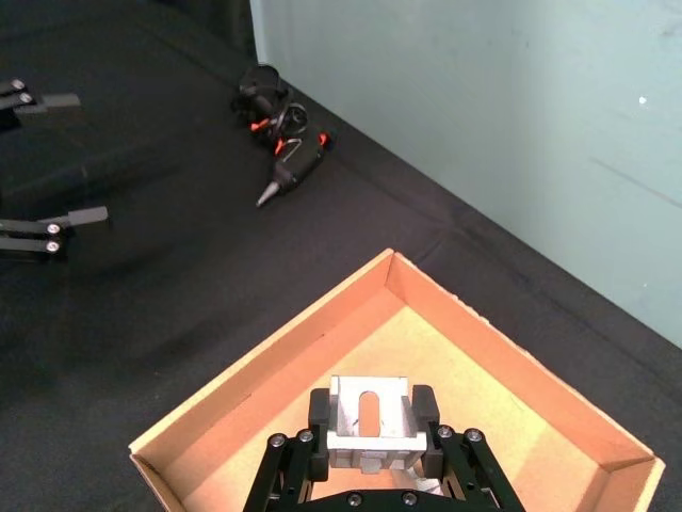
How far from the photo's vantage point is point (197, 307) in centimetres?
30.3

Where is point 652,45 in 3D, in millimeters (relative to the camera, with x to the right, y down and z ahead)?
(341, -231, 454)

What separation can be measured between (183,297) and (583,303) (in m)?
0.31

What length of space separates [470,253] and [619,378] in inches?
5.54

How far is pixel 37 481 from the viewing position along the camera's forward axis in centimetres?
22.6

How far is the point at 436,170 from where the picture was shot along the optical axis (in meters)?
0.78

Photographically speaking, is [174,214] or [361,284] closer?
[361,284]

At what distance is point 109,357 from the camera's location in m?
0.27

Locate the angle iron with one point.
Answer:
(368, 419)

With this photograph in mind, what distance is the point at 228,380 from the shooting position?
0.766 ft

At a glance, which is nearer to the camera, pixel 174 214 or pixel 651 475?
pixel 651 475

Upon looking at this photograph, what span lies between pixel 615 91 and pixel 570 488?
0.46 metres

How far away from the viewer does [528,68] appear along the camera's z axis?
56.3 cm

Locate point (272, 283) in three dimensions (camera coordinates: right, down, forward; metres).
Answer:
(-0.052, 0.020, 0.323)

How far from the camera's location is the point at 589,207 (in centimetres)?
59.5

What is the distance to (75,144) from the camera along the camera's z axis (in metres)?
0.40

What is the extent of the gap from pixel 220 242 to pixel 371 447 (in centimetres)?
24.5

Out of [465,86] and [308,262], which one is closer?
[308,262]
